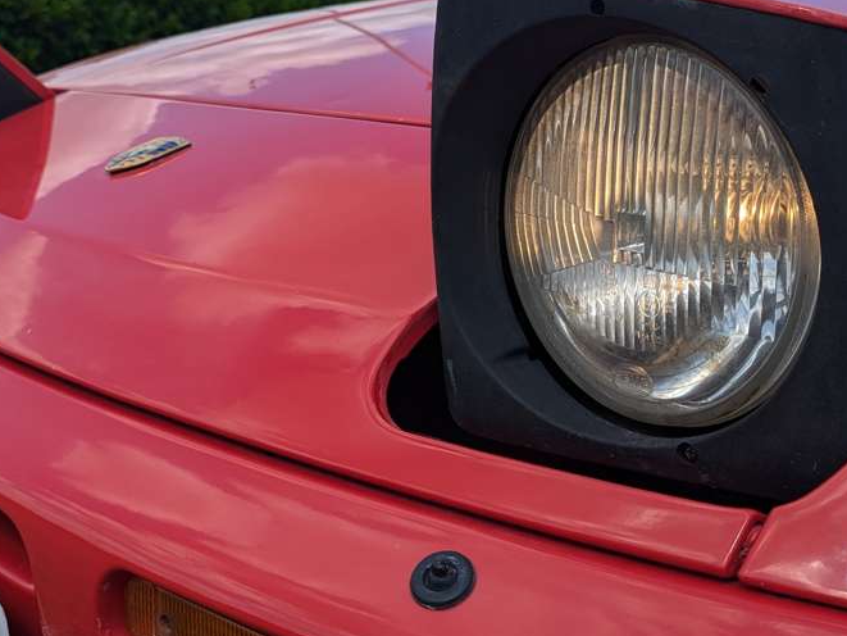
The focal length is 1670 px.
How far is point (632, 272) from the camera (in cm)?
87.8
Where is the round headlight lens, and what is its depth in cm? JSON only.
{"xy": [663, 234], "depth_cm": 86.8}
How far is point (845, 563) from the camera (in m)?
0.759
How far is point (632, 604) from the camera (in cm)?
79.5
